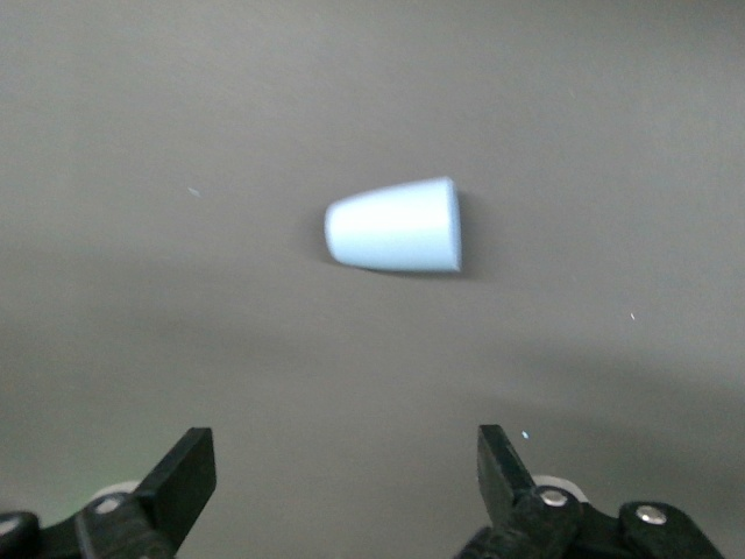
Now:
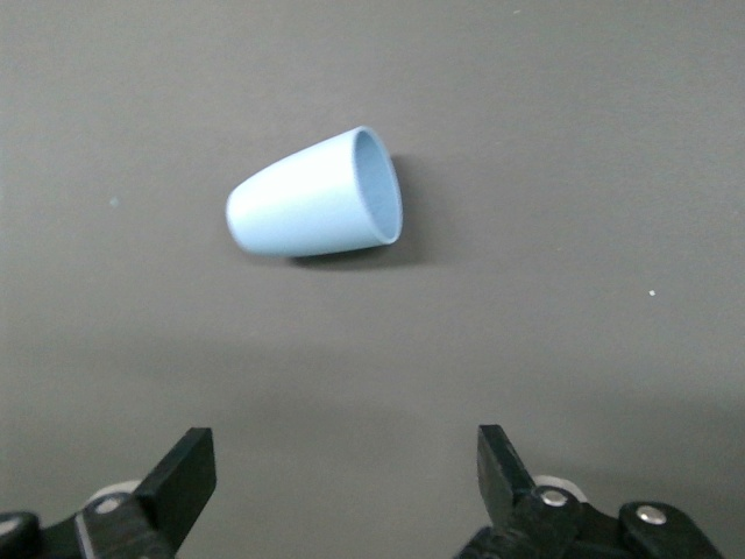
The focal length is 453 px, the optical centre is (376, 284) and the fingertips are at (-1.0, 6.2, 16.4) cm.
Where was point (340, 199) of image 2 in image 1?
[434, 238]
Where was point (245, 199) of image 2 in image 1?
[349, 222]
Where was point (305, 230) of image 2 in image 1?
[397, 253]
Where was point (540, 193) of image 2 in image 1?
[565, 236]
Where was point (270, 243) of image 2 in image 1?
[359, 257]
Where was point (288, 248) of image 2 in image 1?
[373, 263]
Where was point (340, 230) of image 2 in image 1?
[424, 257]
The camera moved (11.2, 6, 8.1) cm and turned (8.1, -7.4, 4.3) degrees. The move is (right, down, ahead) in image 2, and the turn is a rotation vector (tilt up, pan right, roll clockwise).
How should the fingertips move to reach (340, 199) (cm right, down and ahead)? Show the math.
Match in image 1: (434, 238)
Lens distortion: small
With the camera's turn undone = (434, 238) rotated by (-8.1, 7.4, -4.3) degrees = (493, 295)
Shift in x = 493 - 340 = 153 px
Pixels from centre = 493 - 376 = 117 px
Depth = (focal length * move right - pixels from centre * move ahead) / shift = (453 * 11.2 - 117 * 8.1) / 153 = (5073.6 - 947.7) / 153 = 4125.9 / 153 = 27.0 cm
Right of the camera = (x - centre x) * depth / focal length = (340 - 376) * 27.0 / 453 = -2.1 cm
Down from the camera = (y - centre y) * depth / focal length = (199 - 284) * 27.0 / 453 = -5.1 cm
Offset = (right, down, depth) - fingertips = (-2.1, -5.1, 27.0) - (-1.0, 6.2, 16.4) = (-1.1, -11.3, 10.6) cm
Between the fingers? no
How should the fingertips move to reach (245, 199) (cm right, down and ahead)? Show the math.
Match in image 1: (349, 222)
Lens distortion: small
With the camera's turn undone = (349, 222) rotated by (-8.1, 7.4, -4.3) degrees = (405, 286)
Shift in x = 405 - 245 = 160 px
Pixels from centre = 405 - 376 = 29 px
Depth = (focal length * move right - pixels from centre * move ahead) / shift = (453 * 11.2 - 29 * 8.1) / 160 = (5073.6 - 234.9) / 160 = 4838.7 / 160 = 30.2 cm
Right of the camera = (x - centre x) * depth / focal length = (245 - 376) * 30.2 / 453 = -8.7 cm
Down from the camera = (y - centre y) * depth / focal length = (199 - 284) * 30.2 / 453 = -5.7 cm
Offset = (right, down, depth) - fingertips = (-8.7, -5.7, 30.2) - (-1.0, 6.2, 16.4) = (-7.7, -11.9, 13.8) cm
Between the fingers? no
